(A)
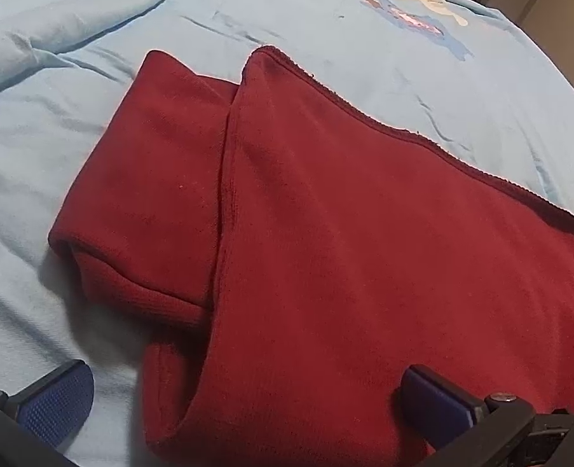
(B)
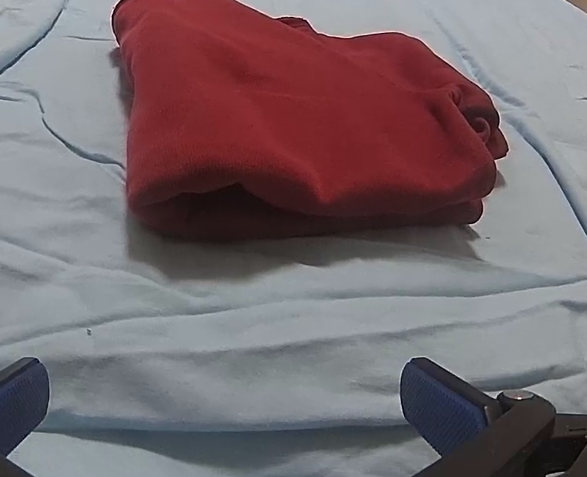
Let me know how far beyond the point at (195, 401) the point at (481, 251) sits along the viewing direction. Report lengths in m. around 0.117 meters
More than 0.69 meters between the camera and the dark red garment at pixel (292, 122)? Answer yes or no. no
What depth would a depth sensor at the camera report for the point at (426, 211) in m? around 0.284 meters
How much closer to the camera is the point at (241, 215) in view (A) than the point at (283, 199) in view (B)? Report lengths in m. 0.071 meters
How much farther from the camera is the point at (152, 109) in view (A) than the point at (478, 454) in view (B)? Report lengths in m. 0.135 meters
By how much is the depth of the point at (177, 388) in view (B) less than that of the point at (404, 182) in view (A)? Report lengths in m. 0.080 meters
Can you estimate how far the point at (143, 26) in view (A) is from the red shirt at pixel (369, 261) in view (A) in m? around 0.234 meters
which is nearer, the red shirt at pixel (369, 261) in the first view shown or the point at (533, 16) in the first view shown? the red shirt at pixel (369, 261) in the first view shown
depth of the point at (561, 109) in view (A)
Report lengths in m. around 0.823 meters
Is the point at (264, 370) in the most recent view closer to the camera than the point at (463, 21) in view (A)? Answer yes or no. yes
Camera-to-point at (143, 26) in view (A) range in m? around 0.306 meters
